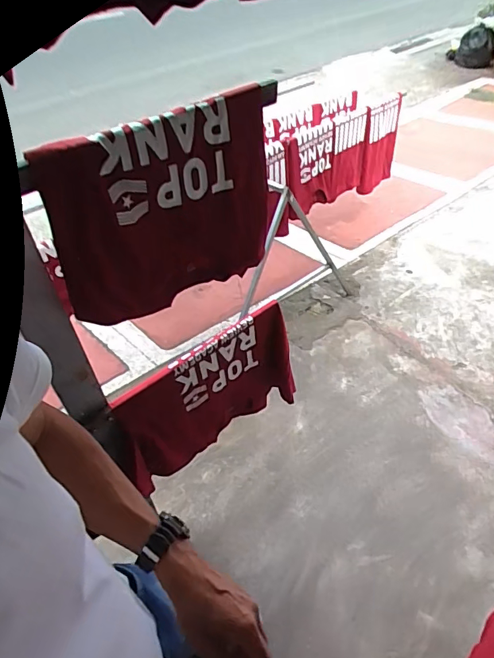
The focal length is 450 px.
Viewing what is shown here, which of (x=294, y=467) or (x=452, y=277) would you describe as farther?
(x=452, y=277)

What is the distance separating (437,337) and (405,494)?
2.790ft

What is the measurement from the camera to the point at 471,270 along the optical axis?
2.42 m

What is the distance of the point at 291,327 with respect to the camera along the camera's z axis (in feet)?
6.97

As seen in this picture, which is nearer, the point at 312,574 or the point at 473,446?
the point at 312,574

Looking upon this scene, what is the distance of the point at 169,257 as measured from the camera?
77.1 centimetres

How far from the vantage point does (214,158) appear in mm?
755

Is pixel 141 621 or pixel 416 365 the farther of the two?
pixel 416 365

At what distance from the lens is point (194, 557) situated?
1.711 ft

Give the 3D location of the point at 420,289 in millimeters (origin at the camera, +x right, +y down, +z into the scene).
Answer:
(911, -210, 2363)

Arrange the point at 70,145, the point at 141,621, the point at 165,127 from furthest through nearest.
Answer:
the point at 165,127, the point at 70,145, the point at 141,621

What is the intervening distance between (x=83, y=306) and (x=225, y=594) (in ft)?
1.51

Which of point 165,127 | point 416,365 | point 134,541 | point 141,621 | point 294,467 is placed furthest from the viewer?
point 416,365

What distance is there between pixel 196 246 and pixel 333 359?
132.0 cm

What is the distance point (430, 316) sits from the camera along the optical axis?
7.288ft

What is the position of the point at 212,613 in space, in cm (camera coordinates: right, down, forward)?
(-3.8, 30.9, 49.2)

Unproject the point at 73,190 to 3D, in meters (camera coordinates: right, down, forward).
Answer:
(-0.237, -0.189, 0.614)

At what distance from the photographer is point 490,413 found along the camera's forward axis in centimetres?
179.3

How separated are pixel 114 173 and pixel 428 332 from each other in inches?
72.64

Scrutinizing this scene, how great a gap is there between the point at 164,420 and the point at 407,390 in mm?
1164

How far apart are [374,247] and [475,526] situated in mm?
1610

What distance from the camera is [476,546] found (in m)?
1.42

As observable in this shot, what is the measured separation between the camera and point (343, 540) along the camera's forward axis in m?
1.44
